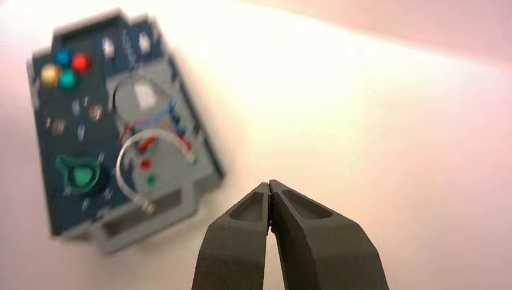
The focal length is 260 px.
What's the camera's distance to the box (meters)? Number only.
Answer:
0.316
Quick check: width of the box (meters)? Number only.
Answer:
0.217
